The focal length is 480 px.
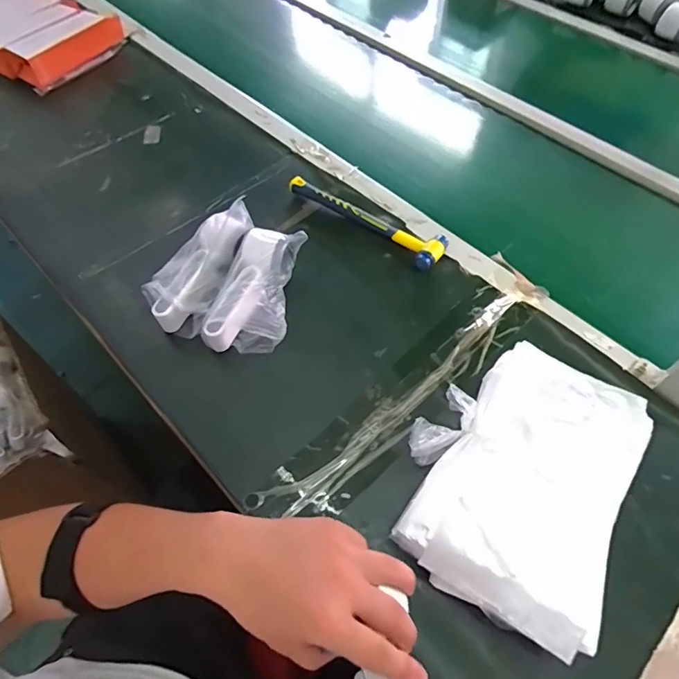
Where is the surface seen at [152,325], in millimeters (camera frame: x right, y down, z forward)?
(-227, -16, 575)

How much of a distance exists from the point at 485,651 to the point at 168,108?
2.896 feet

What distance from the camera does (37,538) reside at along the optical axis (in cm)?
36.4

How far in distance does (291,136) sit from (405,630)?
0.715 metres

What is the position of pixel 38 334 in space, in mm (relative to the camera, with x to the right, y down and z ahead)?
(-869, -15, 1372)

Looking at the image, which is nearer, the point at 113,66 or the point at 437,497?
the point at 437,497

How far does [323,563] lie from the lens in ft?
0.999

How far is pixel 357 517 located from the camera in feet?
1.505

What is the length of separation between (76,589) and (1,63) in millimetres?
937

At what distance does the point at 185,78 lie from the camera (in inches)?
34.29

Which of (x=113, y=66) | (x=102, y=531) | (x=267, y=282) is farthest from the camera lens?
(x=113, y=66)

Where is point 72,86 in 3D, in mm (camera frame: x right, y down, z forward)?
(-490, -463, 872)

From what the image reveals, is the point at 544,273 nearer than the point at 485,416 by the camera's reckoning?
No

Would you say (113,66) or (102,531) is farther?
(113,66)

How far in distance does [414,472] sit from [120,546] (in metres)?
0.271

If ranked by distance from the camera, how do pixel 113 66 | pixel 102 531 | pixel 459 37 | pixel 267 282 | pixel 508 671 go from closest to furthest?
1. pixel 102 531
2. pixel 508 671
3. pixel 267 282
4. pixel 113 66
5. pixel 459 37

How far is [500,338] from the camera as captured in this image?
21.98 inches

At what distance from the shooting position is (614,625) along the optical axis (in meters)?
0.415

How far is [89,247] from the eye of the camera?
2.486ft

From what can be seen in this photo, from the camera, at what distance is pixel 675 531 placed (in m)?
0.455

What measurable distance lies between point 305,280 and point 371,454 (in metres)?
0.245

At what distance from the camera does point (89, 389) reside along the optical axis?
4.454ft

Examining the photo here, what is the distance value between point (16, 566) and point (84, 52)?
89.7 cm
